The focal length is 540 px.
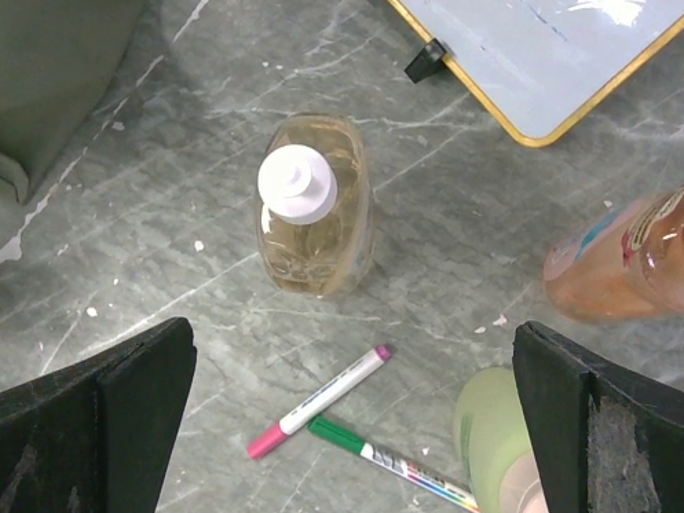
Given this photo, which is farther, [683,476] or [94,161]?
[94,161]

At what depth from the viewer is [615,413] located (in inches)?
3.52

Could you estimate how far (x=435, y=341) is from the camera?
0.386m

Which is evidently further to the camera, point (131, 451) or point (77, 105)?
point (77, 105)

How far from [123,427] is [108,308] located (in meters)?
0.336

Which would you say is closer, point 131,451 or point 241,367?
point 131,451

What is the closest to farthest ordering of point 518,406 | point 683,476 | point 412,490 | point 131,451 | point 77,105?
point 683,476 < point 131,451 < point 518,406 < point 412,490 < point 77,105

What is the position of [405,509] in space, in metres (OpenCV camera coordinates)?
(0.045, 0.180, 0.379)

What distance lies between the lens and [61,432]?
0.274ft

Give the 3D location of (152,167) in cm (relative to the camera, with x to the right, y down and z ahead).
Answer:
(-14.3, -6.7, 41.7)

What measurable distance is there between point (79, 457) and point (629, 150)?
401mm

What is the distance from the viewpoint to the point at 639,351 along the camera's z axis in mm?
370

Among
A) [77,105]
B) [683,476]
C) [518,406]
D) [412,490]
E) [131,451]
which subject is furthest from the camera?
[77,105]

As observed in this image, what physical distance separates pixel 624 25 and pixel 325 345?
0.284m

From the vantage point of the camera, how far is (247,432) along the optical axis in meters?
0.395

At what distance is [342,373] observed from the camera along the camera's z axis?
0.386m

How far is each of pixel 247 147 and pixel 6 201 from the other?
191 millimetres

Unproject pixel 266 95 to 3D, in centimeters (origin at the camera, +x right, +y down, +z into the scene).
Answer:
(-5.7, -12.1, 41.2)

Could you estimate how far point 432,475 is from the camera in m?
0.372

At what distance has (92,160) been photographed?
42.3 centimetres

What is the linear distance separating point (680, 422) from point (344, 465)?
33.9 cm

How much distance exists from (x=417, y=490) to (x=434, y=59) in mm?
300

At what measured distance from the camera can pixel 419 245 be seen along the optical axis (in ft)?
1.286
